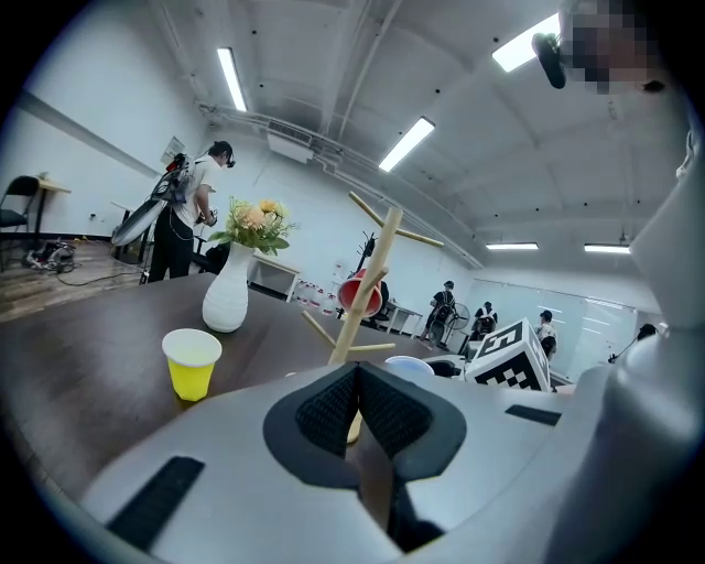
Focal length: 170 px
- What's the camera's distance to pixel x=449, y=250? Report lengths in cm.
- 425.0 cm
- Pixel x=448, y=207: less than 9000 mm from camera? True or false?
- true
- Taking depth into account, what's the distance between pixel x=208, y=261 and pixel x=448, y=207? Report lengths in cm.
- 505.0 cm
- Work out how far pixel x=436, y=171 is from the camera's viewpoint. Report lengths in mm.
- 2852 mm
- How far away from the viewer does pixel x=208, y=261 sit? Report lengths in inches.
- 70.9 in
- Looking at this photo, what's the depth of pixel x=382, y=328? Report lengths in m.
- 3.724 m
